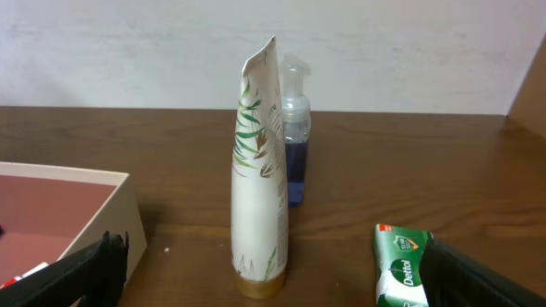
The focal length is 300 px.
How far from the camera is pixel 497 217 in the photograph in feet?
1.205

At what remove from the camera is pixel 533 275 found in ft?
0.970

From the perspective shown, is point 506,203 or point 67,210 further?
point 506,203

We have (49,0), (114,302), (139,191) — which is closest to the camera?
(114,302)

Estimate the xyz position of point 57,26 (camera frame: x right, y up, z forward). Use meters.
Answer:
(-0.373, 0.221, 0.511)

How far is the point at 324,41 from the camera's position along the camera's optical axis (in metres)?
0.547

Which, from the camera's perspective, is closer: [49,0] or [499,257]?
[499,257]

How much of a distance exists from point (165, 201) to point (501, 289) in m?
0.354

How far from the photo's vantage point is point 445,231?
1.121 ft

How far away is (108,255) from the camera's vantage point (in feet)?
0.283

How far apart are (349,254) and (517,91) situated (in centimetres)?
58.0

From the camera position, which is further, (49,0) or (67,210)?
(49,0)

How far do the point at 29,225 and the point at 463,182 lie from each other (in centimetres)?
53.9

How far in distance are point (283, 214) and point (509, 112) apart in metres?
0.662

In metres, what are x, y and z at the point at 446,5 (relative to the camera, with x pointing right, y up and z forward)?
(0.309, 0.262, 0.525)

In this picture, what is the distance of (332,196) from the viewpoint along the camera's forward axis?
15.25 inches

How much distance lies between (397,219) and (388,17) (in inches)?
14.64

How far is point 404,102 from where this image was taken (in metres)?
0.619

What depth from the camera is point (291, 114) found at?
319 millimetres

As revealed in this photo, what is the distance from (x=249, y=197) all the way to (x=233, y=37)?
1.338 ft

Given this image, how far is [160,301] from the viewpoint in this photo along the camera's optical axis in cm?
25.7

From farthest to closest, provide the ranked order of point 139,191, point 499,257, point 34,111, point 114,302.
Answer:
1. point 34,111
2. point 139,191
3. point 499,257
4. point 114,302

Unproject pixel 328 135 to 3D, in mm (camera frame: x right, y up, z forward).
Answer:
(99, 31, 530)
